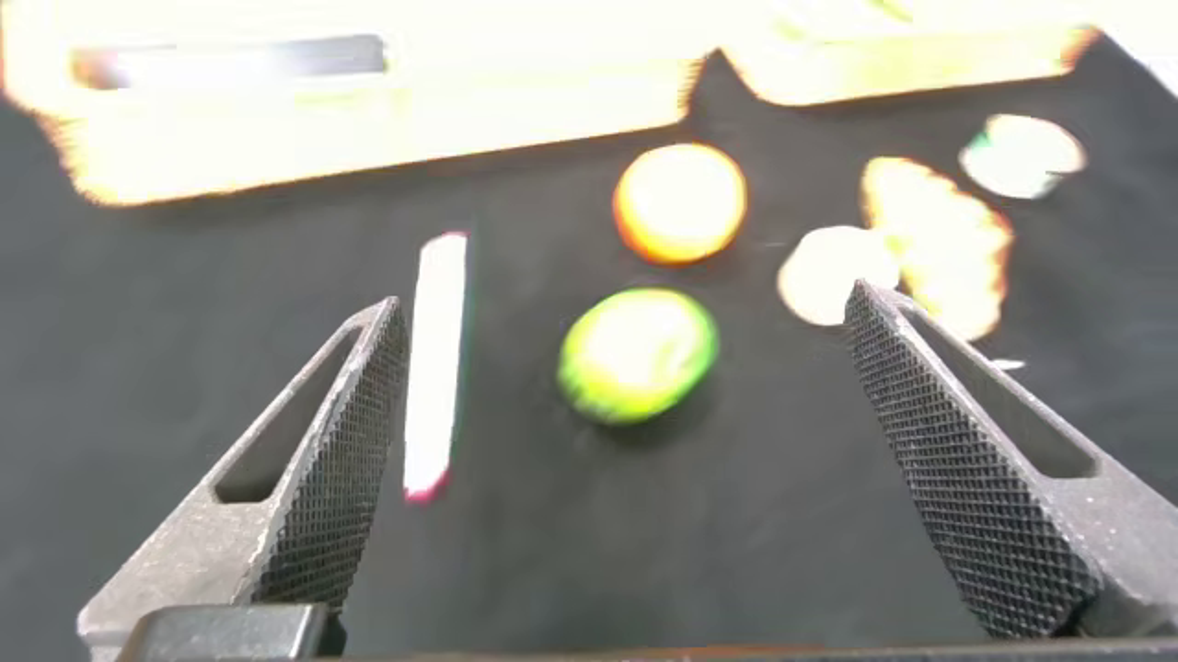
**I'm curious how wide the green fruit is. In centimeters, please. Tell me briefly.**
8.2 centimeters or so.

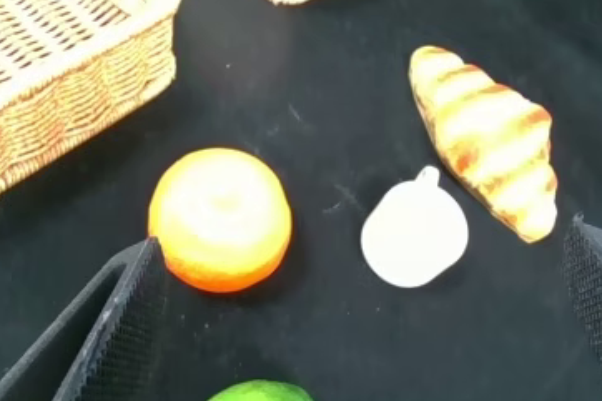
**I'm curious how wide the croissant is. In centimeters, please. Tell me briefly.**
6.7 centimeters or so.

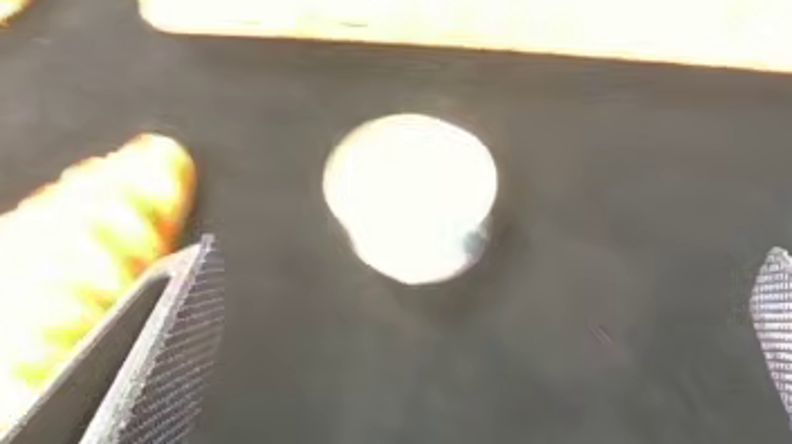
**I'm curious how wide the tin can is. In centimeters, please. Tell me briefly.**
7.0 centimeters or so.

